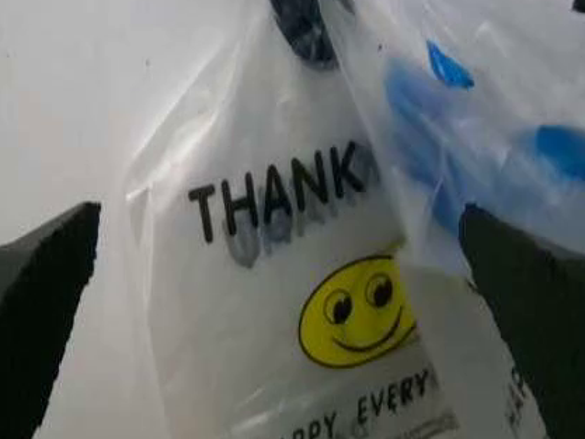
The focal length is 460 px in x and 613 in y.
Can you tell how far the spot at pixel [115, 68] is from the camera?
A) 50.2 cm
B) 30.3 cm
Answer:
B
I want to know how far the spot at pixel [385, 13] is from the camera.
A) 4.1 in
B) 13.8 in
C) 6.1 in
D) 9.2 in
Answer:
B
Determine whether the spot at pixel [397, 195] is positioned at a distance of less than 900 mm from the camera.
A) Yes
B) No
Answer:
A
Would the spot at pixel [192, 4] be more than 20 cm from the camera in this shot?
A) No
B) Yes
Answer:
B
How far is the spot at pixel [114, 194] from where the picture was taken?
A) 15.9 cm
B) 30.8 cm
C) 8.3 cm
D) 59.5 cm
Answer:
B
